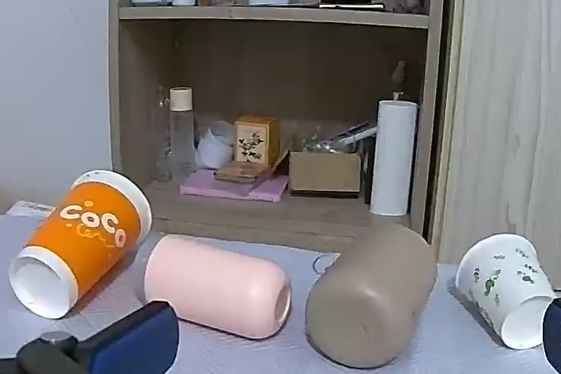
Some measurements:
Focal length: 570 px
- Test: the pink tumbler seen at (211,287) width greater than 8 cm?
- Nope.
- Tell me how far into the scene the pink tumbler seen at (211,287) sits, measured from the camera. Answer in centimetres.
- Somewhere near 38.4 cm.
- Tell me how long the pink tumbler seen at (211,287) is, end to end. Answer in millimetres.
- It's about 109 mm long.
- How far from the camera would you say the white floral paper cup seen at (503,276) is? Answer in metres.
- Roughly 0.418 m.
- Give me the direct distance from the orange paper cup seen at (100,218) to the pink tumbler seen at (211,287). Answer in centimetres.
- Around 12.6 cm, point to point.
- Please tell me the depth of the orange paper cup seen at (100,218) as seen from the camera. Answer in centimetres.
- About 43.2 cm from the camera.
